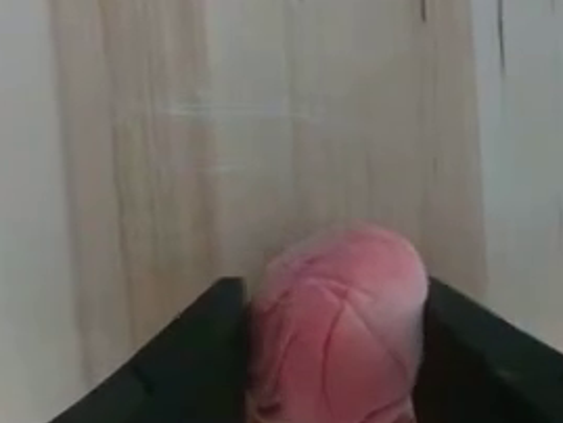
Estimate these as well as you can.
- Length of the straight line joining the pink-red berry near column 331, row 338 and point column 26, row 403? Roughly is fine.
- 59 millimeters
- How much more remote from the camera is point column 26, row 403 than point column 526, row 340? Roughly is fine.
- 36 millimeters
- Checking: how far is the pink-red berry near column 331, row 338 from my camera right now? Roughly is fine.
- 93 millimeters
